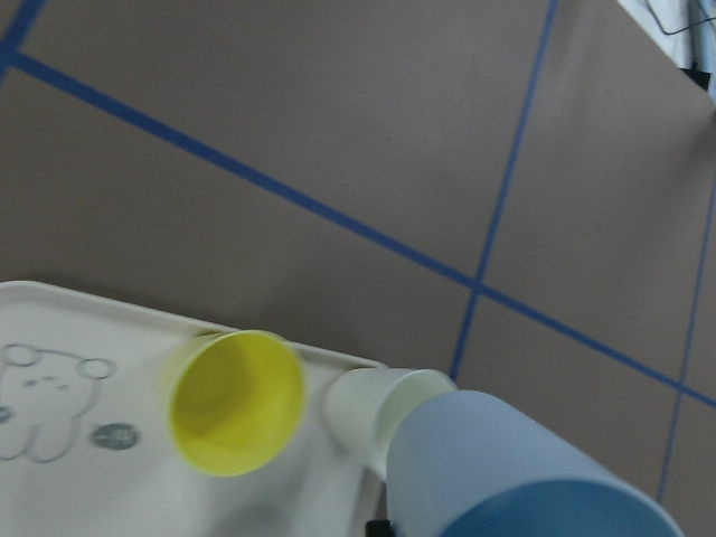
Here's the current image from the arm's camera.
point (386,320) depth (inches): 16.3
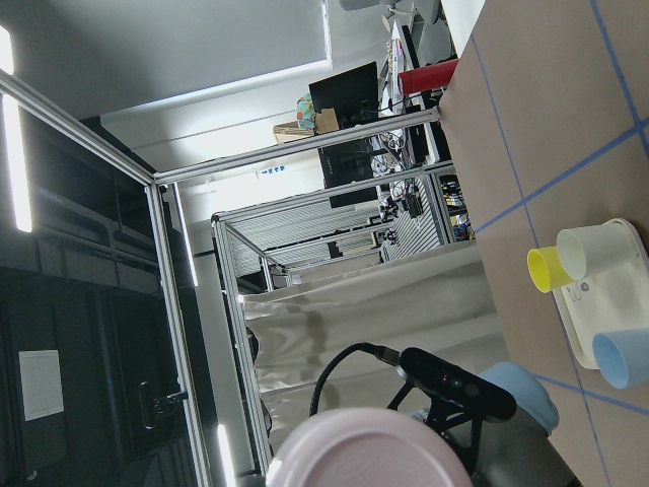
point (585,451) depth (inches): 38.5
